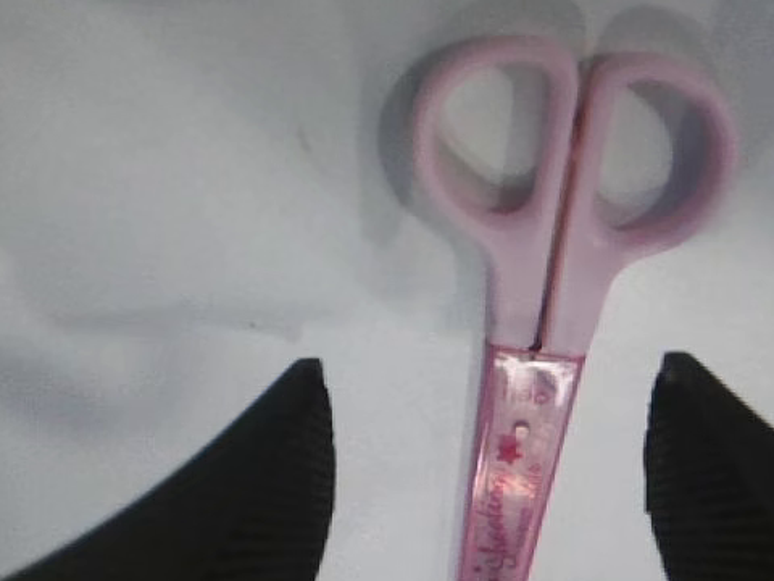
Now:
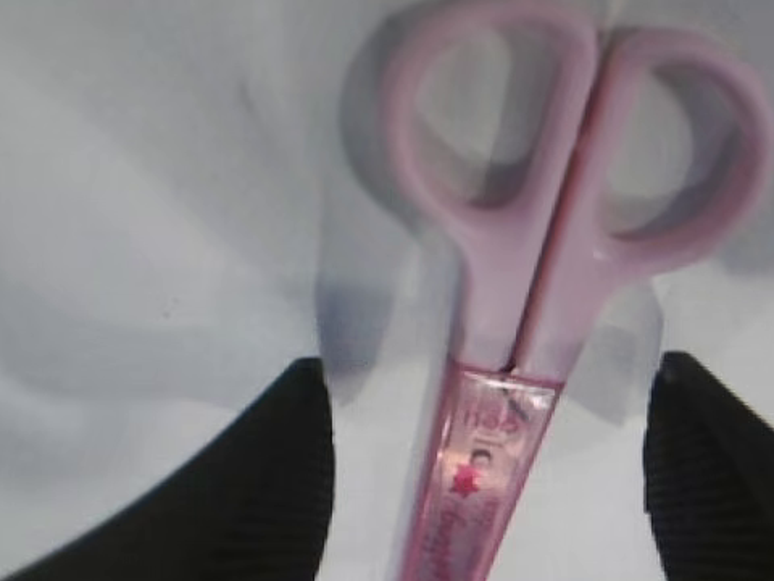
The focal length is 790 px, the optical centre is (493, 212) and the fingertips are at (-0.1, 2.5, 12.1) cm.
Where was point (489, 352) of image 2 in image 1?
[518, 335]
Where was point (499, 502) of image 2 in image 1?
[540, 467]
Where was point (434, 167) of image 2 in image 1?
[458, 182]
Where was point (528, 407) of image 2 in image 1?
[555, 380]
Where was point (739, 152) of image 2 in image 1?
[709, 148]
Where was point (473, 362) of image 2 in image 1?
[506, 344]
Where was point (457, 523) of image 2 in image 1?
[506, 488]
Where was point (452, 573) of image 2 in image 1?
[506, 535]
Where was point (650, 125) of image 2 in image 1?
[631, 132]
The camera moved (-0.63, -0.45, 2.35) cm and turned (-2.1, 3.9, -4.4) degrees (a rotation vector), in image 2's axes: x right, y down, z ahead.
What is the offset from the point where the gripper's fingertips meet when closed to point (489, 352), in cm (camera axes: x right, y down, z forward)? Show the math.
Same point in image 1: (518, 335)
Lens distortion: small
With the camera's turn undone = (518, 335) rotated by (2.1, -3.9, 4.4) degrees = (456, 305)
Shift in y = 305 - 352 = -47 px
Pixels from centre = 305 - 212 = 93 px
Depth = (focal length · move down - pixels from centre · move ahead) / shift = (790 · (-0.45) - 93 · 2.35) / (-47) = (-355.5 - 218.55) / (-47) = -574.05 / (-47) = 12.2 cm
Right of the camera = (x - centre x) · depth / focal length = (489 - 493) · 12.2 / 790 = -0.1 cm
Down from the camera = (y - centre y) · depth / focal length = (352 - 212) · 12.2 / 790 = 2.2 cm
From the fingertips = (right, down, depth) - fingertips = (-0.1, 2.2, 12.2) - (-0.1, 2.5, 12.1) = (0.0, -0.3, 0.1) cm
If I closed now, would that point be between the fingertips? yes
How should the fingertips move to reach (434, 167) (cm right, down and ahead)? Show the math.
Same point in image 1: (458, 182)
Lens distortion: small
With the camera's turn undone = (458, 182) rotated by (2.1, -3.9, 4.4) degrees = (407, 148)
Shift in x = 407 - 434 = -27 px
Pixels from centre = 407 - 493 = -86 px
Depth = (focal length · move right - pixels from centre · move ahead) / shift = (790 · (-0.63) - (-86) · 2.35) / (-27) = (-497.7 - (-202.1)) / (-27) = -295.6 / (-27) = 10.9 cm
Right of the camera = (x - centre x) · depth / focal length = (434 - 493) · 10.9 / 790 = -0.8 cm
Down from the camera = (y - centre y) · depth / focal length = (167 - 212) · 10.9 / 790 = -0.6 cm
From the fingertips = (right, down, depth) - fingertips = (-0.8, -0.6, 10.9) - (-0.1, 2.5, 12.1) = (-0.7, -3.1, -1.2) cm
If I closed now, would that point be between the fingertips? no
